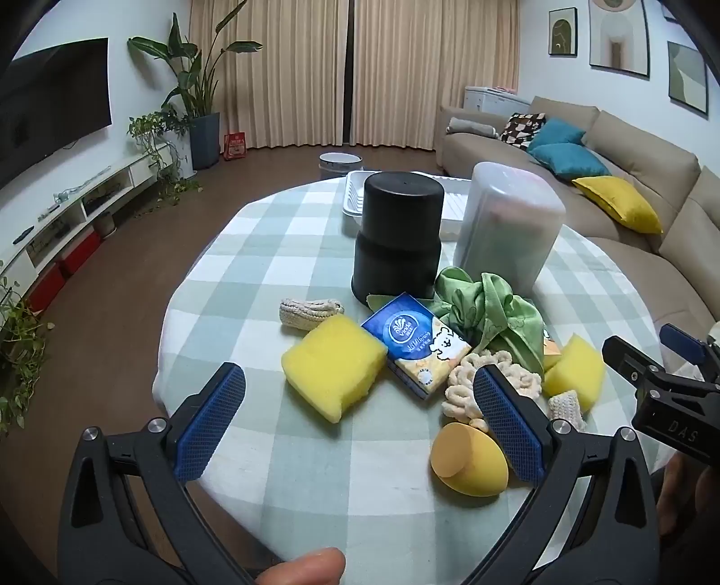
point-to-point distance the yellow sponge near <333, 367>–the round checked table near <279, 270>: 16.0 cm
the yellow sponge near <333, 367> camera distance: 18.1 cm
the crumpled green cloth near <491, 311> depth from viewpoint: 18.0 cm
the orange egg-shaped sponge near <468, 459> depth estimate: 12.1 cm
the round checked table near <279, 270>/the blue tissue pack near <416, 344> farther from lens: the round checked table
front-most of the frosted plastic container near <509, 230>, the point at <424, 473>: the point at <424, 473>
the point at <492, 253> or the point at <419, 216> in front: the point at <419, 216>
